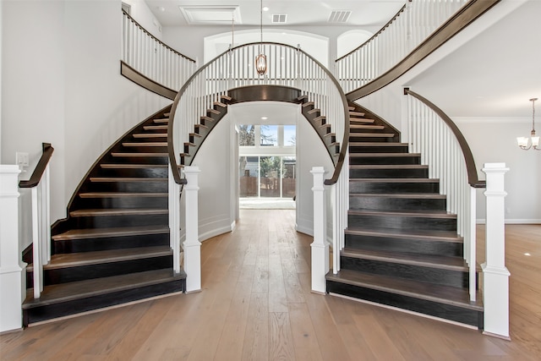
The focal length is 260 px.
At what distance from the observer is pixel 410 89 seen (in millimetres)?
3959

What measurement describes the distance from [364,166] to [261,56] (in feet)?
10.3

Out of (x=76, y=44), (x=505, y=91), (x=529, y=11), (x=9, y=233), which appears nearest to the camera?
(x=9, y=233)

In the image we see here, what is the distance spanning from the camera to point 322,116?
4.29 metres

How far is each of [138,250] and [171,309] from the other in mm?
710

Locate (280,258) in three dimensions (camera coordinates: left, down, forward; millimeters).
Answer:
(-124, 991, 3365)

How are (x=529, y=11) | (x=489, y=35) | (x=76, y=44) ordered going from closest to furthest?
(x=529, y=11) < (x=489, y=35) < (x=76, y=44)

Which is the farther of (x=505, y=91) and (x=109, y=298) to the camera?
(x=505, y=91)

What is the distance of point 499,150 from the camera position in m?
6.05

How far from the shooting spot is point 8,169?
5.67 ft

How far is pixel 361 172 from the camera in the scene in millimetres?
3508

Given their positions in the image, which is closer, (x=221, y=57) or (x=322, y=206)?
(x=322, y=206)

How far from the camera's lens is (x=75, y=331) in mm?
1771

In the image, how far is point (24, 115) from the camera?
7.37ft

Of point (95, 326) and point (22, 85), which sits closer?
point (95, 326)

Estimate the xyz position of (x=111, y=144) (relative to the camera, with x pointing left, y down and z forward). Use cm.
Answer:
(222, -51, 368)

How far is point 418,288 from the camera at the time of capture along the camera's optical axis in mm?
2057

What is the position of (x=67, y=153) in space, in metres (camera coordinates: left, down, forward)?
(2.21, -0.29, 2.87)

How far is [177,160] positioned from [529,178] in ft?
24.8

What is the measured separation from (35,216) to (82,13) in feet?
8.40

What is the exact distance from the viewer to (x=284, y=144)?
11711 mm

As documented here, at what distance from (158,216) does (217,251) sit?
1140 mm

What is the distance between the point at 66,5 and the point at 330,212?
4068 millimetres
